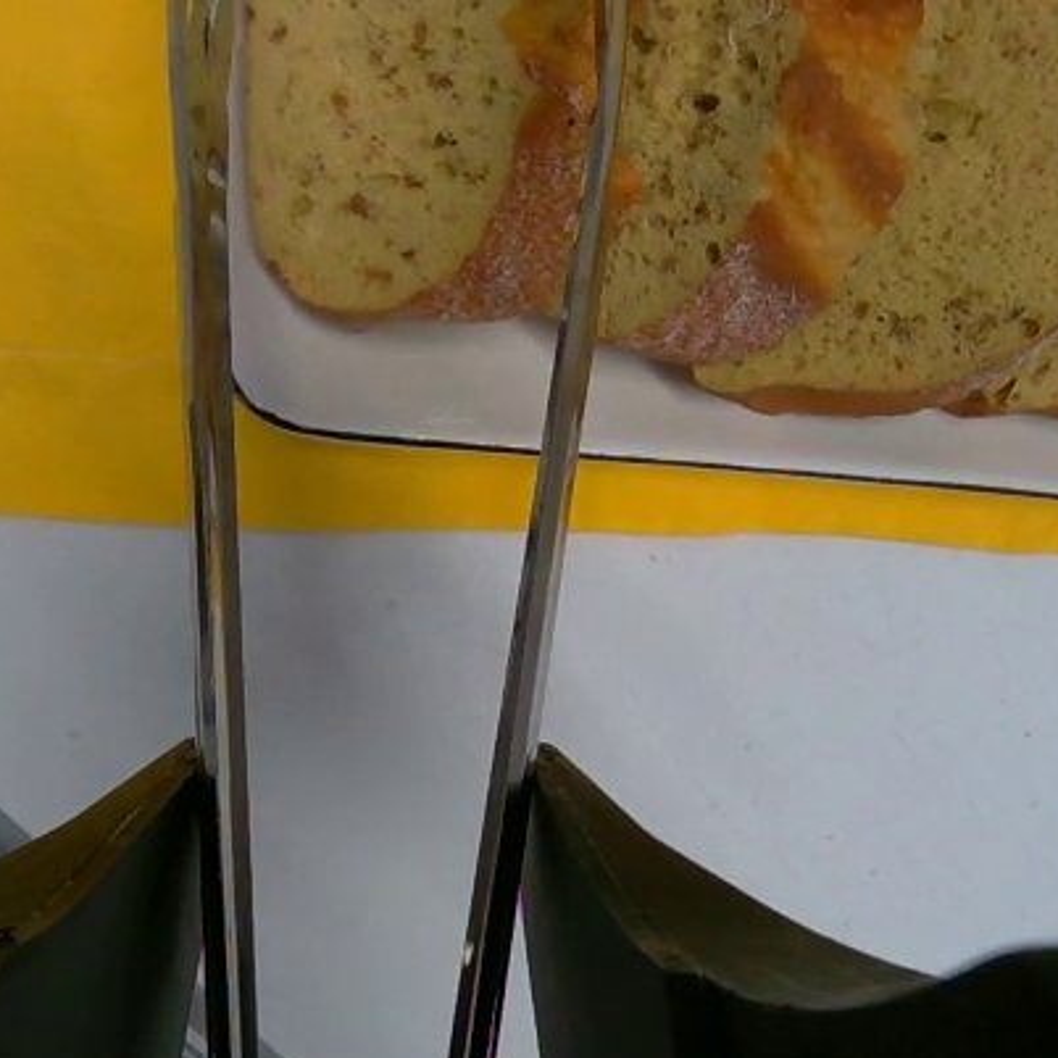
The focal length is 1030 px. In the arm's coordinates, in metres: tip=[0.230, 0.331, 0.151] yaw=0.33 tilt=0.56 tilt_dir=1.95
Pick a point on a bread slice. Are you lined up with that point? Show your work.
Bread slice: pixel (1046, 106)
Where the gripper would land: (404, 544)
Gap right in the image ~ 0.116 m
Gap up in the image ~ 0.098 m
Image right, in the arm's axes = (cos(yaw), sin(yaw)) = (cos(0.33), sin(0.33)) = (0.946, 0.324)
Image up, in the arm's axes = (-sin(yaw), cos(yaw)) = (-0.324, 0.946)
Move = gap right * image right + gap up * image up = 0.116 * (0.946, 0.324) + 0.098 * (-0.324, 0.946) = (0.078, 0.130) m
Target = tip + move = (0.230, 0.331) + (0.078, 0.130) = (0.308, 0.461) m
Distance to move = sqrt(0.078**2 + 0.130**2) = 0.152 m
Lined up (within 0.02 m)? 0.152 >= 0.02, so no
